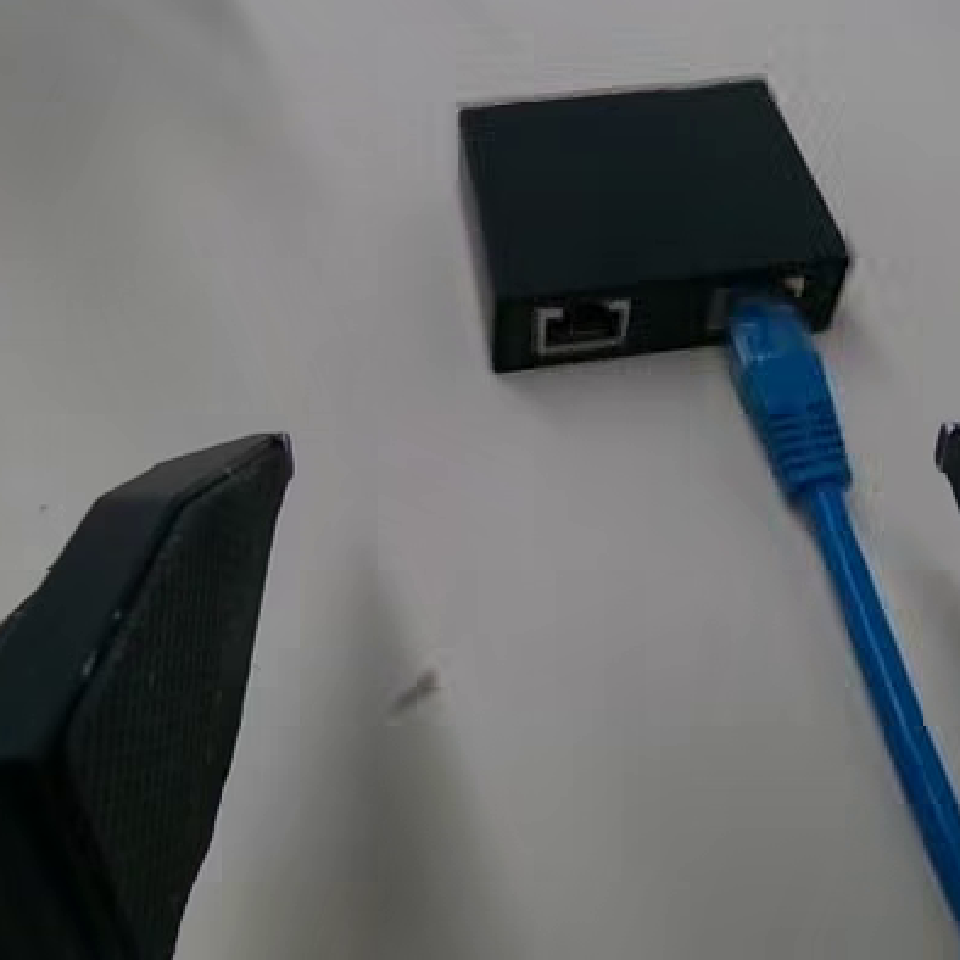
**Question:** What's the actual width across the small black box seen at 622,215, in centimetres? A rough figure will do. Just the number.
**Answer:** 5

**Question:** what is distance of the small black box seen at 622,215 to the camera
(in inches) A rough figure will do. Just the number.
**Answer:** 6

